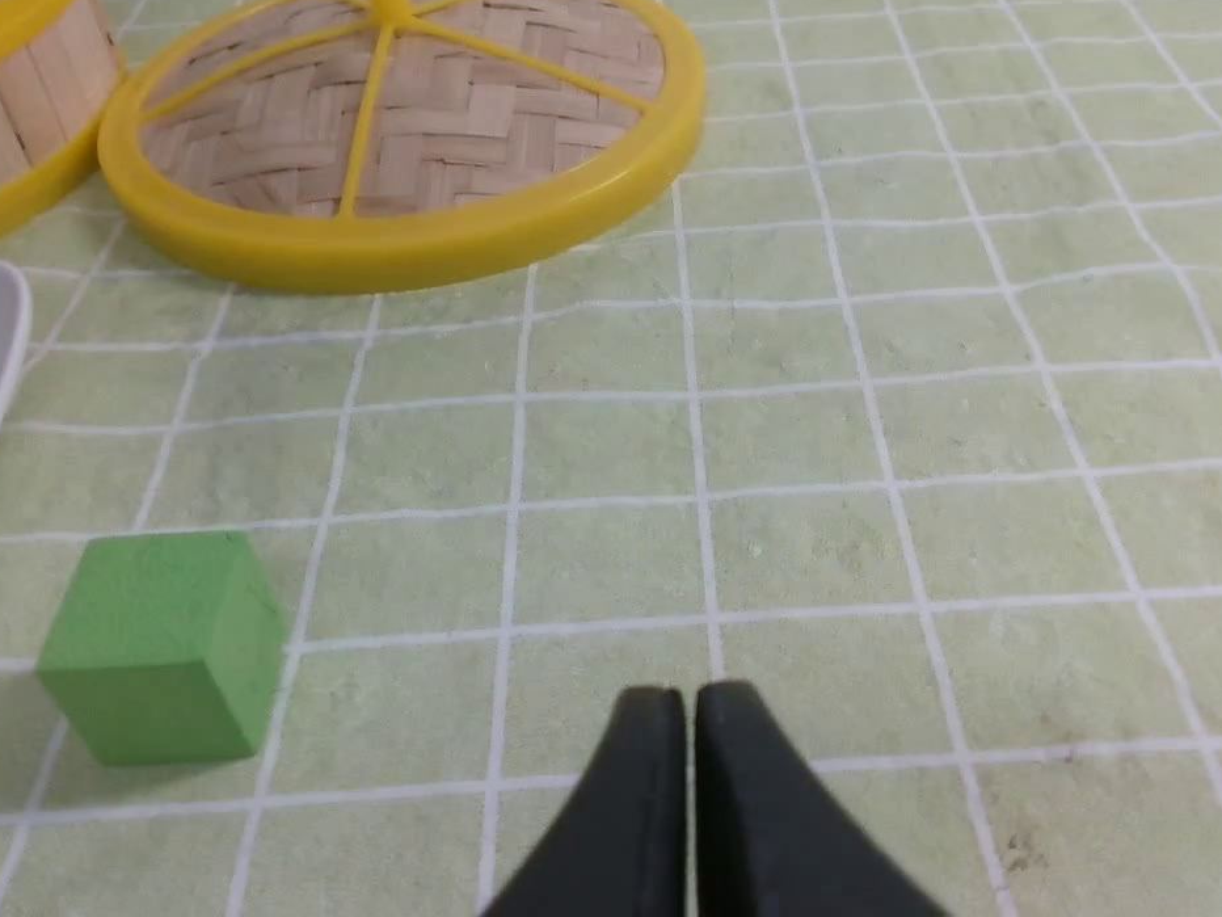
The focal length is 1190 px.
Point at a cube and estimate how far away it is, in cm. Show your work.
Position in the image: (165, 643)
Endpoints: (41, 655), (283, 642)
Size in the image = sqrt((283 - 41)**2 + (655 - 642)**2) = 242 px
Physical size ~ 5.0 cm
Depth = focal length * physical size / size in the image = 1190 * 5.0 / 242 = 24.6 cm
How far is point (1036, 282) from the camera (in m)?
0.360
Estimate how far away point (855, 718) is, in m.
0.252
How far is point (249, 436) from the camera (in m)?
0.330
